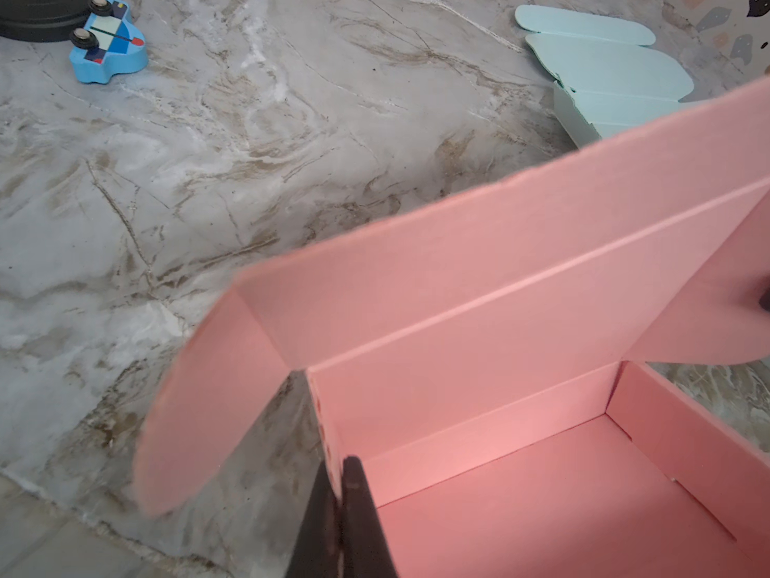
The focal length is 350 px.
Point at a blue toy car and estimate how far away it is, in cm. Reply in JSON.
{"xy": [111, 50], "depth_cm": 26.0}
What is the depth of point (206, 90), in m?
0.284
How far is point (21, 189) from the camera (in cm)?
22.1
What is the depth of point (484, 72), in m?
0.365
